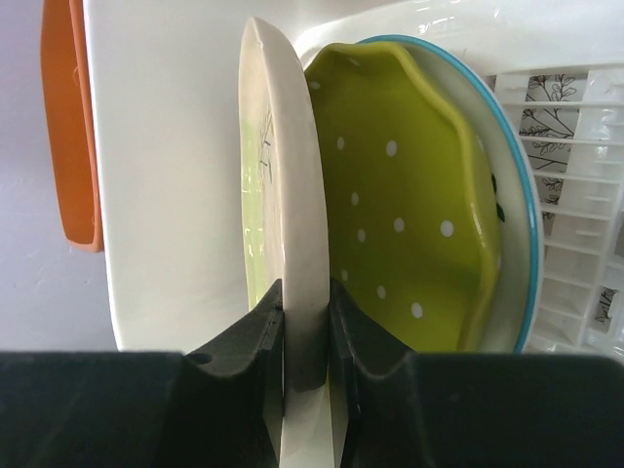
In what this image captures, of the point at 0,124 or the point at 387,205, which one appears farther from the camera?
the point at 0,124

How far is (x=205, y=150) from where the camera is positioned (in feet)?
0.978

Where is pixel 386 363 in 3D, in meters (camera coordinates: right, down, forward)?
(0.014, 0.023, 0.072)

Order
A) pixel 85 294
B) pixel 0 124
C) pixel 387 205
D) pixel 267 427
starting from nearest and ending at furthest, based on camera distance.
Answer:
pixel 267 427, pixel 387 205, pixel 0 124, pixel 85 294

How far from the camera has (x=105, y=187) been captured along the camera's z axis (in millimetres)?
265

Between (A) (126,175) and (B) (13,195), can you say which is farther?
(B) (13,195)

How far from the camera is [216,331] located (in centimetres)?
31.2

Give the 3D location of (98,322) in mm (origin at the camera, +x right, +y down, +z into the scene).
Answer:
(-461, 181, 821)

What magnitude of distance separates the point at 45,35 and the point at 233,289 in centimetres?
42.8

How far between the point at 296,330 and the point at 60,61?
0.616 metres

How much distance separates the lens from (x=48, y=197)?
706 mm

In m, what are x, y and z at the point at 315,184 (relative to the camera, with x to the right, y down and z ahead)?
(0.001, -0.016, 0.114)

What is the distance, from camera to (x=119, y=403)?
0.031 m

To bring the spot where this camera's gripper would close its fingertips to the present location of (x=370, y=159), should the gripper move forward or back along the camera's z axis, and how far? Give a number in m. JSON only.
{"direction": "forward", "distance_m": 0.047}

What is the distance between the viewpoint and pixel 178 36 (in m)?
0.262

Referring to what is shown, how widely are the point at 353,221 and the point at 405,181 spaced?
0.048 meters

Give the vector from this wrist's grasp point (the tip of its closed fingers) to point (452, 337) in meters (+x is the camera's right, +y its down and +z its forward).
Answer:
(0.058, 0.021, 0.005)

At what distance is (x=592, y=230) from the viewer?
0.160 metres

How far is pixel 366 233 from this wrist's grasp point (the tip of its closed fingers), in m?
0.069

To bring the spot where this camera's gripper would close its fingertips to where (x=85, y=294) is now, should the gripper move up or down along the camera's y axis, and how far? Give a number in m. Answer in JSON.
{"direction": "down", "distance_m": 0.098}

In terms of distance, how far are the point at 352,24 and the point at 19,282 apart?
773 mm

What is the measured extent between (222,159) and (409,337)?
207mm

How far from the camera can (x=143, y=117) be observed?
265mm

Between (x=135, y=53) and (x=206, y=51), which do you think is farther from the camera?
(x=206, y=51)

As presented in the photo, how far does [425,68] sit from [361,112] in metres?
0.051

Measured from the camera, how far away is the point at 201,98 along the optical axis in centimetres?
28.5

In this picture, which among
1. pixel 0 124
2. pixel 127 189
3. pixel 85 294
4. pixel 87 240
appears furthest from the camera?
pixel 85 294
